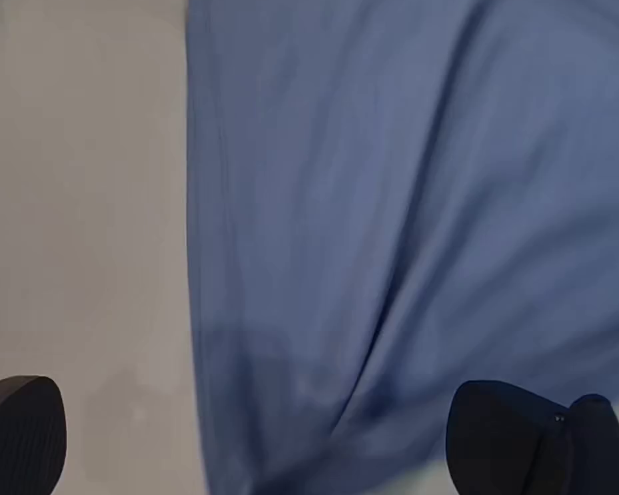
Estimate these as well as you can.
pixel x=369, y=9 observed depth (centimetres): 30
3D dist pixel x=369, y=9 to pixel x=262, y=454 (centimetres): 35
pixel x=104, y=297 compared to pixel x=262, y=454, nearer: pixel x=262, y=454
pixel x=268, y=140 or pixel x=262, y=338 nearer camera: pixel x=262, y=338
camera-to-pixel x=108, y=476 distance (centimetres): 15
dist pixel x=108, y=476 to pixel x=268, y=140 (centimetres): 22
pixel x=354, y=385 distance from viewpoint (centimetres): 17
